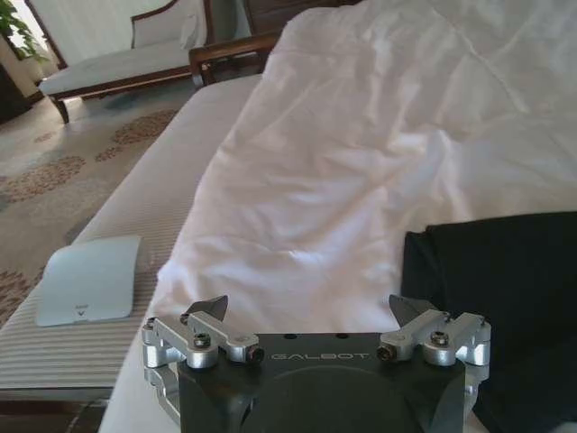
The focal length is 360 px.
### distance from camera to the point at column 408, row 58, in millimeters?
763

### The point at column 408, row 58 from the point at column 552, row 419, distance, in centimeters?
73

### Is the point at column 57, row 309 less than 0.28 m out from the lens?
no

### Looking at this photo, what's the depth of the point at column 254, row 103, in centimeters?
71

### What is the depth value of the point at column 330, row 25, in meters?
1.22

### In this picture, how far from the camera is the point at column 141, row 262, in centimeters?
65

